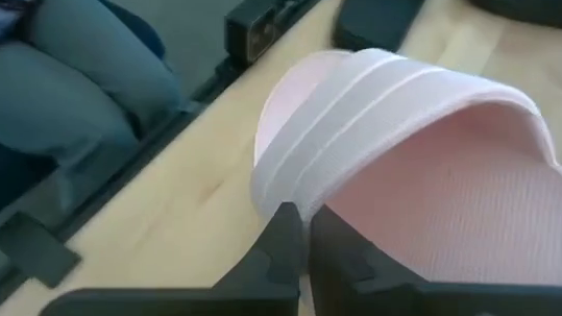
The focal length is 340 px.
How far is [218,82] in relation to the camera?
312 mm

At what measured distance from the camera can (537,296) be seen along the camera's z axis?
0.036 meters

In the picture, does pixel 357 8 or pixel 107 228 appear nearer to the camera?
pixel 107 228

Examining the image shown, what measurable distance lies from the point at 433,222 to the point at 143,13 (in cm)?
164.3

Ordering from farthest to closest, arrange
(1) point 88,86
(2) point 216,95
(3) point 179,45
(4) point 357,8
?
1. (3) point 179,45
2. (1) point 88,86
3. (4) point 357,8
4. (2) point 216,95

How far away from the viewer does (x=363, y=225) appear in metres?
0.157

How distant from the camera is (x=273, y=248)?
7.3 cm

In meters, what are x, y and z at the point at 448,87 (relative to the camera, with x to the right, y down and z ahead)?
(0.050, -0.021, 0.101)

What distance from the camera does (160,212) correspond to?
24.9cm

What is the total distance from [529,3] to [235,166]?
0.391 m

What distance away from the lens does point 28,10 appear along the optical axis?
22.06 inches

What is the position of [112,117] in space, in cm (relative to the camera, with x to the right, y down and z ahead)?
(-27.7, -6.7, 54.5)

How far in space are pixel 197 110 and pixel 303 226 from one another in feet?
0.747

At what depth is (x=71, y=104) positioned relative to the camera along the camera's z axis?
0.526 meters

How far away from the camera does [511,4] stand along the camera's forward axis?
39.8 cm

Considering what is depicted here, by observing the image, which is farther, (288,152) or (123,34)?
(123,34)

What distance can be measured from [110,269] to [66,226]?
0.151ft

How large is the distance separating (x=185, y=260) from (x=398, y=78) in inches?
7.48

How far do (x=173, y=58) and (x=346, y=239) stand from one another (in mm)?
1445

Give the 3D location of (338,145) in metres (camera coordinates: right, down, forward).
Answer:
(0.018, -0.004, 0.106)

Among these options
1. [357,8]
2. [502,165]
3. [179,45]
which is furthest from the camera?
[179,45]

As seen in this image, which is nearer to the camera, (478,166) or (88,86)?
(478,166)

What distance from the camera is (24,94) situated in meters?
0.513
